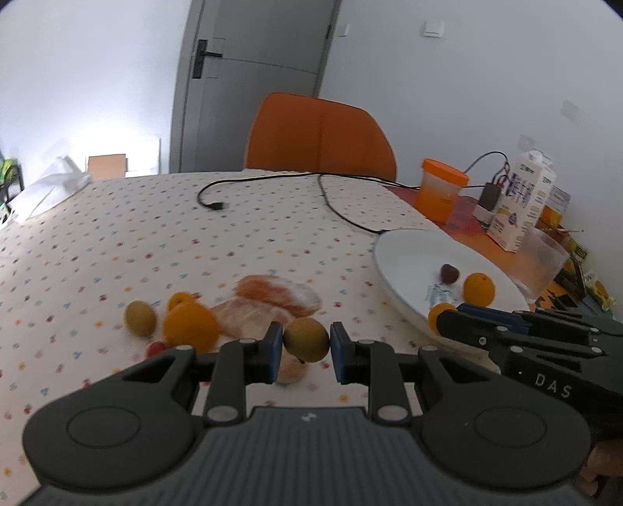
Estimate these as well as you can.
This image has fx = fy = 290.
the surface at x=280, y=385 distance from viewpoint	0.18 meters
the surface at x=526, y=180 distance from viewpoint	0.44 meters
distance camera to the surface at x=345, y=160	0.82 meters
